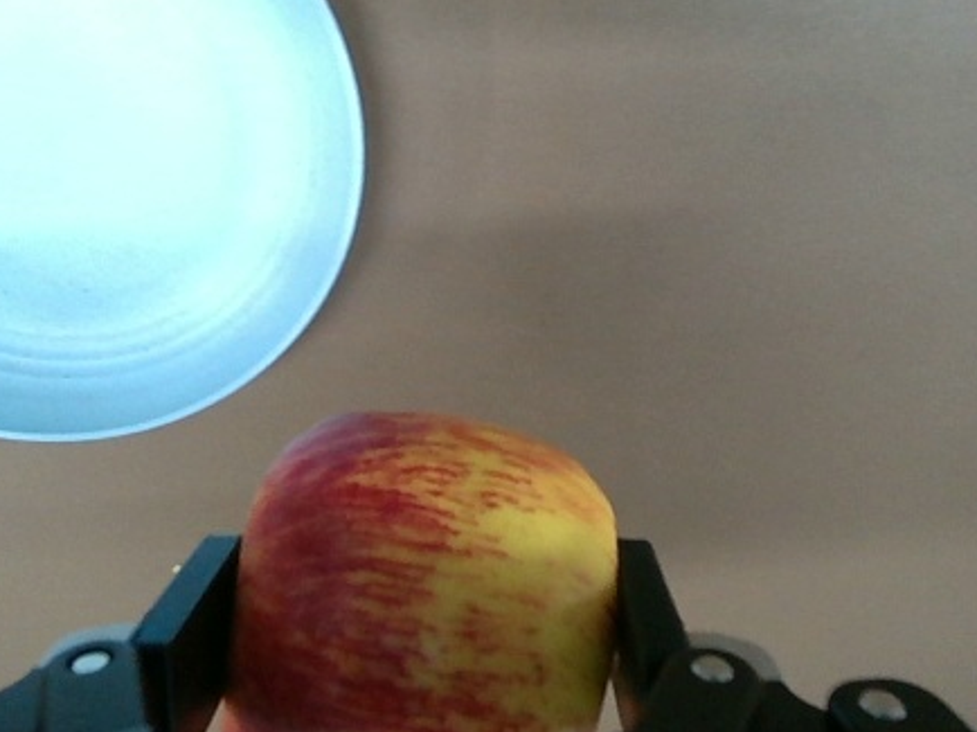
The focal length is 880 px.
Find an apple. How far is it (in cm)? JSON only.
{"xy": [431, 557], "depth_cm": 11.9}
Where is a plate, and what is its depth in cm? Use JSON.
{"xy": [59, 122], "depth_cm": 27.5}
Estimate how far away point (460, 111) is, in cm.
29.7
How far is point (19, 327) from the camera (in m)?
0.295
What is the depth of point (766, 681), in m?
0.112
